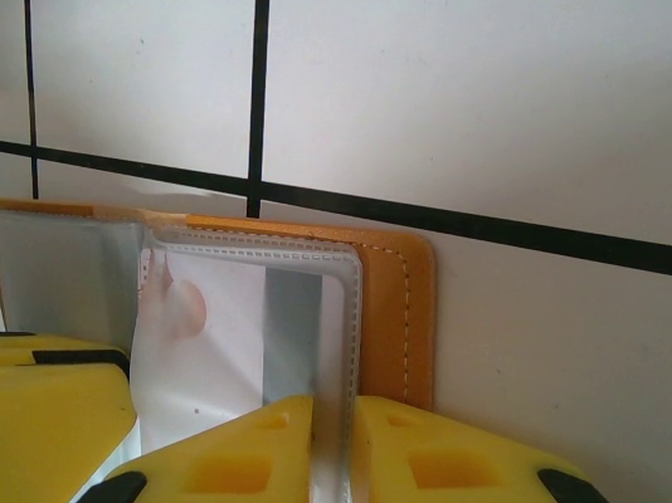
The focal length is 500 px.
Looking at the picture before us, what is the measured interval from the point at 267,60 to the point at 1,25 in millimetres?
105

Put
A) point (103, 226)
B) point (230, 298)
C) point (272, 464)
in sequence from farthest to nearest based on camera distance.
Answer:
point (103, 226) → point (230, 298) → point (272, 464)

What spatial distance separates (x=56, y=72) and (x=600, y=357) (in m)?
0.142

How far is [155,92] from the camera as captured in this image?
0.109 m

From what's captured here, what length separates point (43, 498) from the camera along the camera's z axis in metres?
0.095

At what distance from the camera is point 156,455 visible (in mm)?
69

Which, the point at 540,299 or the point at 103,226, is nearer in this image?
the point at 540,299

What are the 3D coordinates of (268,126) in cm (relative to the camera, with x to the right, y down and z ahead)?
(-1.3, -2.3, 9.2)

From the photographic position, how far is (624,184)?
62 millimetres

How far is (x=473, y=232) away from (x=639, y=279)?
22 mm

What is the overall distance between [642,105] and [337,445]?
0.069 metres

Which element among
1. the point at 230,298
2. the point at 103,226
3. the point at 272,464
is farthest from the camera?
the point at 103,226

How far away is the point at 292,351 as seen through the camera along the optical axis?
0.089m

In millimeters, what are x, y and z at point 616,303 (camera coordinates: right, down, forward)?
(37, 7, 65)

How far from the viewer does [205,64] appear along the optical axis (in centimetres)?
9.9

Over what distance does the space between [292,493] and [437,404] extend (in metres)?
0.031

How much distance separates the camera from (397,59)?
0.076 m

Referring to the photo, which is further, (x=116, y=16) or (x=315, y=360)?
(x=116, y=16)

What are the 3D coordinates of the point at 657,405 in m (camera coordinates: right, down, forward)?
(0.041, 0.020, 0.064)

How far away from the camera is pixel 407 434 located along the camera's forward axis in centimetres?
7.4

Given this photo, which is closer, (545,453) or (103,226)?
(545,453)

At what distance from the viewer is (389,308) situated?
8.1 centimetres

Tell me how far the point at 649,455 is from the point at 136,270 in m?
0.100
